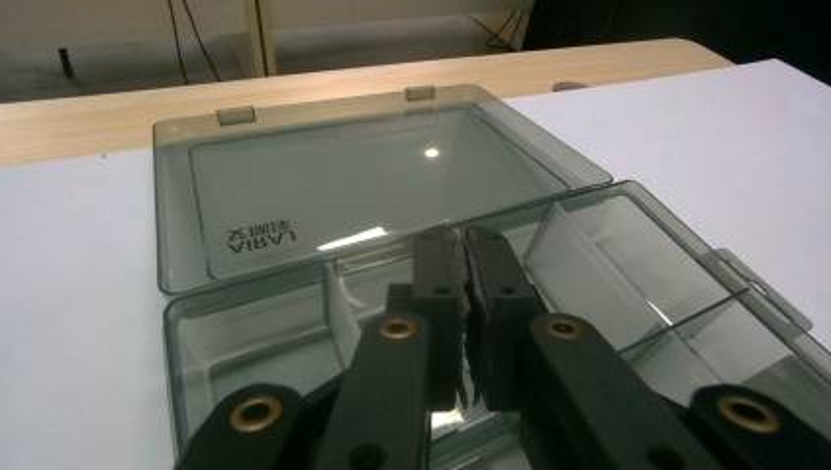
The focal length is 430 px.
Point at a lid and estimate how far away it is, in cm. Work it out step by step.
Position in the image: (373, 177)
Edge pixels: (156, 211), (522, 116)
Span in pixels = sqrt((522 - 156)^2 + (211 - 116)^2) = 378 px
True span ≈ 21.1 cm
Distance = focal length * true span / span in pixels = 430 * 21.1 / 378 = 24.0 cm
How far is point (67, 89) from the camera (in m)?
1.162
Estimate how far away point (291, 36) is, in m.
1.453
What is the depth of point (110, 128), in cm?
26.8
